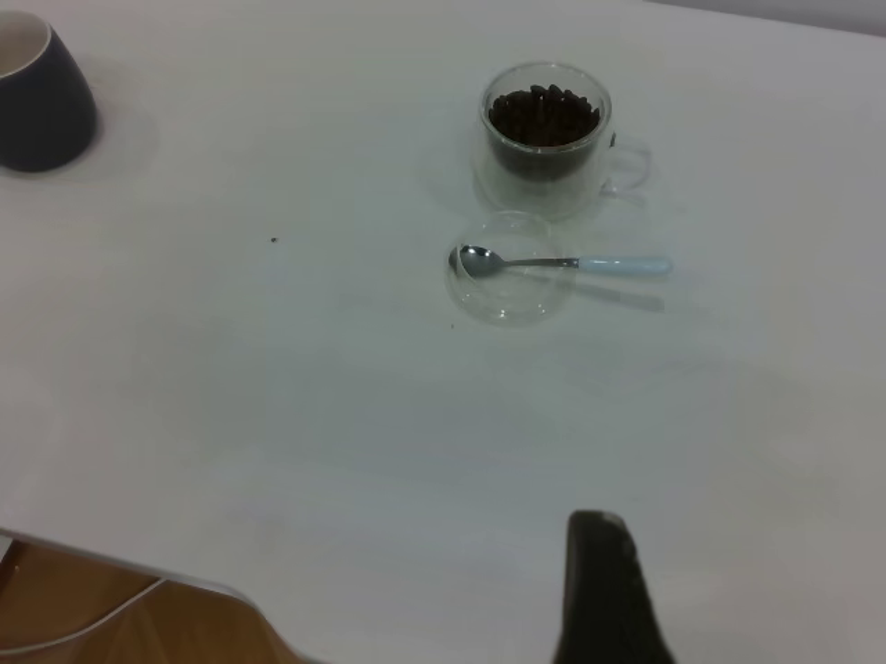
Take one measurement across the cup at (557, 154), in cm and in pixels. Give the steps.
Actual size ≈ 10.6 cm
Opposite edges: (521, 65), (579, 209)
Apparent size = sqrt((579 - 521)^2 + (209 - 65)^2) = 155 px
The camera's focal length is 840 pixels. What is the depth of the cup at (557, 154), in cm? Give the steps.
Distance from the camera = focal length * actual size / apparent size = 840 * 10.6 / 155 = 57.4 cm
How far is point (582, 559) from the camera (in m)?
0.107
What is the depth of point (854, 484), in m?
0.486
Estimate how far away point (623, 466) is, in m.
0.495
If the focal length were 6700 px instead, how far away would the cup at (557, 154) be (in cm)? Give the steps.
Distance from the camera = focal length * actual size / apparent size = 6700 * 10.6 / 155 = 458.2 cm
